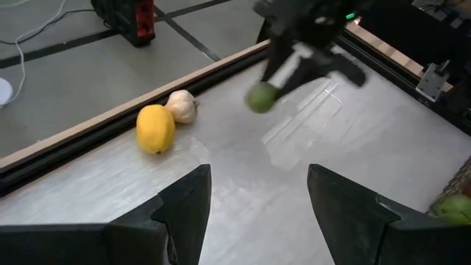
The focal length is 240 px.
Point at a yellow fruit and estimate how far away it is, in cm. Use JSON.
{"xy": [156, 124], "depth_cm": 29.2}
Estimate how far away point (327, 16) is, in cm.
24.4
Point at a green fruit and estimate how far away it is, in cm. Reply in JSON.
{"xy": [260, 99], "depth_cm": 31.0}
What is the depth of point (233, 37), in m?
1.99
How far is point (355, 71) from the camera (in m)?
0.25
